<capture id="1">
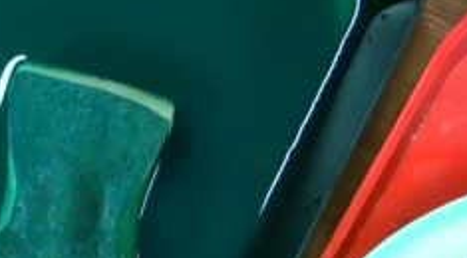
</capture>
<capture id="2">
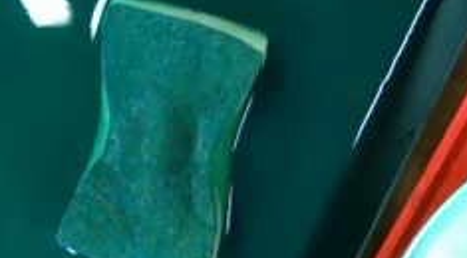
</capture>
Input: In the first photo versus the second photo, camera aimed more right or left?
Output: right
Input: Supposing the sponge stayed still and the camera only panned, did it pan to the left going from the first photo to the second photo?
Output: yes
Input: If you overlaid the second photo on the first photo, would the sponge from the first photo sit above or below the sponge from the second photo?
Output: below
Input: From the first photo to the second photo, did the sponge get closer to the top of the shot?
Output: yes
